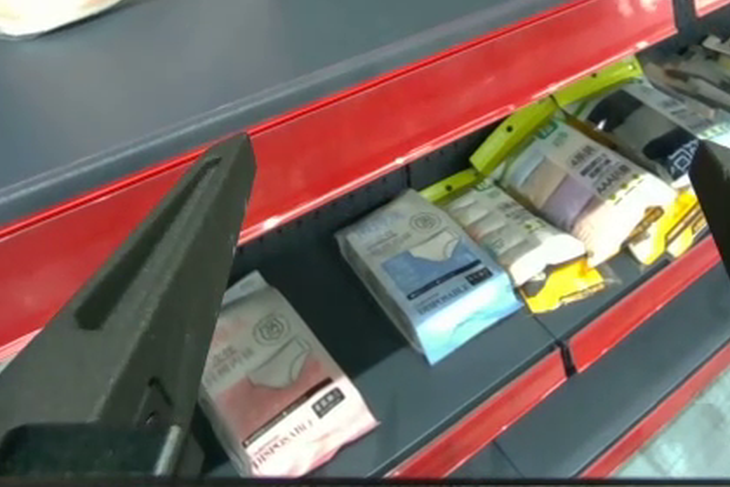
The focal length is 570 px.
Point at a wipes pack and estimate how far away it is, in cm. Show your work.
Location: (437, 280)
Endpoints: (382, 305), (469, 239)
Apparent span = √((469 - 382)² + (305 - 239)²) = 109 px
True span ≈ 12.7 cm
Depth = focal length × true span / apparent span = 570 × 12.7 / 109 = 66.4 cm
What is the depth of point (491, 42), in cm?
27.5
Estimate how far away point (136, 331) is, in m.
0.079
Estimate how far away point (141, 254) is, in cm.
9.6
